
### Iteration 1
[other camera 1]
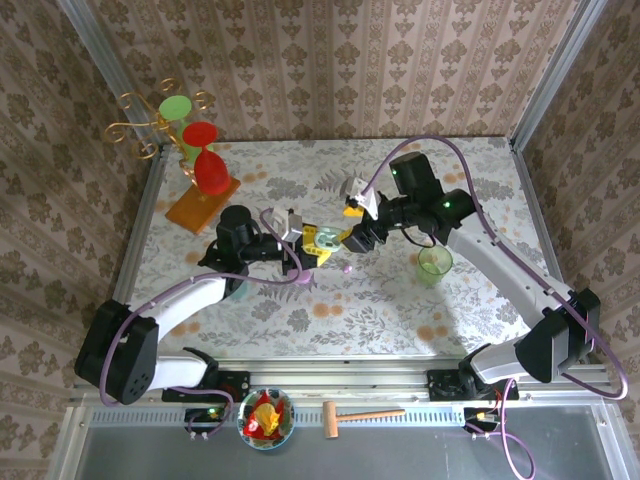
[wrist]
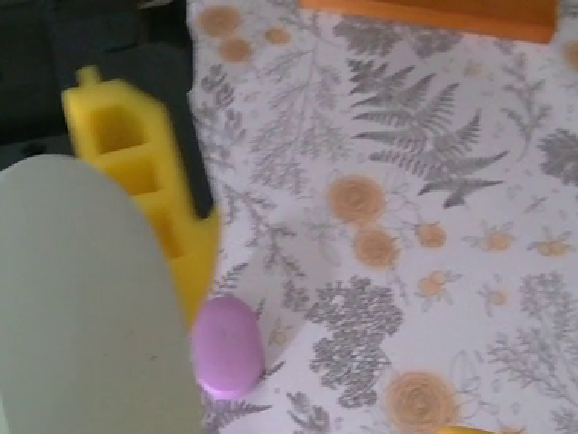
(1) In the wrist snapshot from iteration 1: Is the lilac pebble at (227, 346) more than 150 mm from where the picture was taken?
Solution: yes
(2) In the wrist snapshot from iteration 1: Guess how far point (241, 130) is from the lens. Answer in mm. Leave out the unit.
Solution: 461

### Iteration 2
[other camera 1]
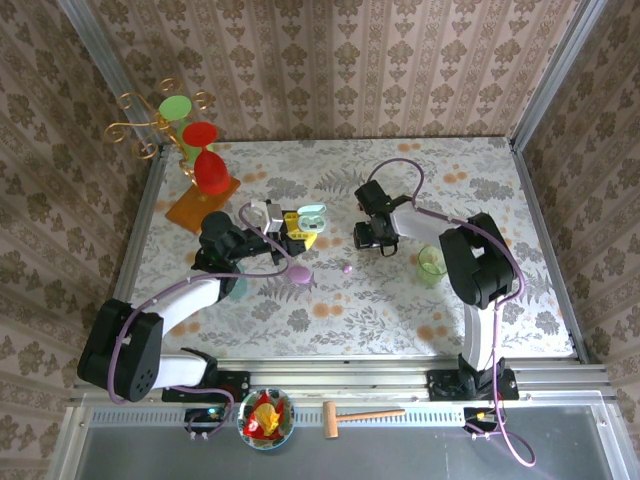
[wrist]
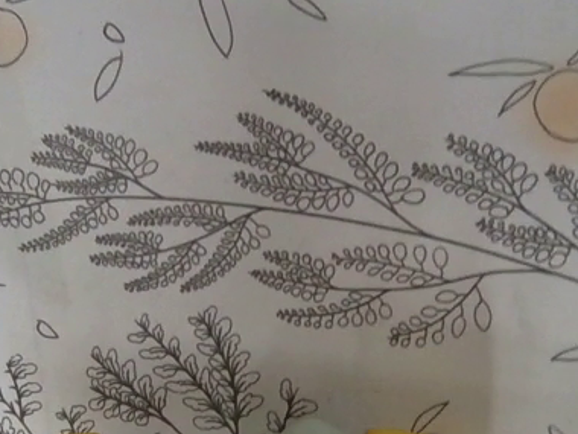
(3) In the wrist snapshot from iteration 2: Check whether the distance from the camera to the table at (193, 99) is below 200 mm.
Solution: yes
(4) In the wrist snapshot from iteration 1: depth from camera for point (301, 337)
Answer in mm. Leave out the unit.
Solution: 373
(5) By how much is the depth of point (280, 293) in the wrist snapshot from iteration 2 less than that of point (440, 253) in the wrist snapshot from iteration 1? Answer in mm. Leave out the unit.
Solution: 312
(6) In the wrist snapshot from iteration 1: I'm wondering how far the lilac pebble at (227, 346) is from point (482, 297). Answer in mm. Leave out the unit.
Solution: 168
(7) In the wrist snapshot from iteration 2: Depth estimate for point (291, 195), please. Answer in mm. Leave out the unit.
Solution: 95
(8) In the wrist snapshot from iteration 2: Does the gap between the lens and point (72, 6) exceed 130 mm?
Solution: no
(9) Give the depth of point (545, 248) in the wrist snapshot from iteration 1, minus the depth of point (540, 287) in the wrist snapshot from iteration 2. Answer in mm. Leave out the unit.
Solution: 315
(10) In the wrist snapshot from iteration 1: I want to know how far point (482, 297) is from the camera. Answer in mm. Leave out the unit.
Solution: 392
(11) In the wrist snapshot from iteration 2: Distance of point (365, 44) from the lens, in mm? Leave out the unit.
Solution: 93
